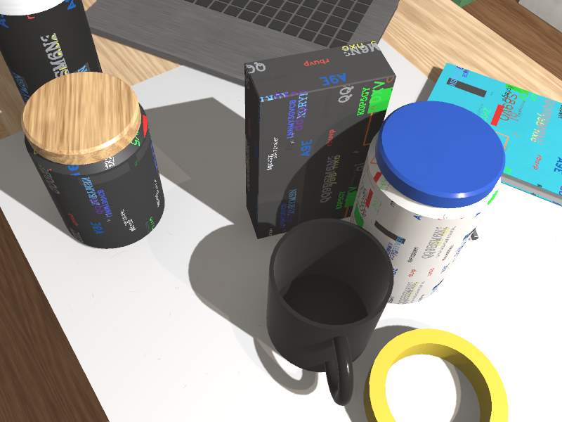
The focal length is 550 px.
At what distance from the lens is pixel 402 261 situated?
39.8cm

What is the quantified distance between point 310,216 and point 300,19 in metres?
0.279

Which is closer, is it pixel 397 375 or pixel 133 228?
pixel 397 375

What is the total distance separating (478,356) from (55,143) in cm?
34.0

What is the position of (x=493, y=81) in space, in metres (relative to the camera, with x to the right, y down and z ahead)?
(0.230, -0.140, 0.599)

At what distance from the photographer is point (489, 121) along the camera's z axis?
0.564 metres

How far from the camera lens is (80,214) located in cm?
42.8

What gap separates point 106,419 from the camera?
1.134 meters

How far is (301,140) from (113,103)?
139 mm

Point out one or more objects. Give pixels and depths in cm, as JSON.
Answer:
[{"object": "box", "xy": [311, 132], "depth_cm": 39.0}, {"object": "jar", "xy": [427, 190], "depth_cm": 33.7}, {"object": "mug", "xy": [329, 292], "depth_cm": 45.9}]

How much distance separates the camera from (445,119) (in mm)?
370

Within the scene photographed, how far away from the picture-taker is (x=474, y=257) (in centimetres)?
48.8

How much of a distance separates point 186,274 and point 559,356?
309mm

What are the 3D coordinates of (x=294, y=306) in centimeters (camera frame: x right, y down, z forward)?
(1.1, 7.8, 45.0)

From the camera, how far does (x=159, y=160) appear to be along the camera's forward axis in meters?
0.534

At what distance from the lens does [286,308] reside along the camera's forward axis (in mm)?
361

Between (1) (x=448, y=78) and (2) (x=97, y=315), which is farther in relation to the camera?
(1) (x=448, y=78)
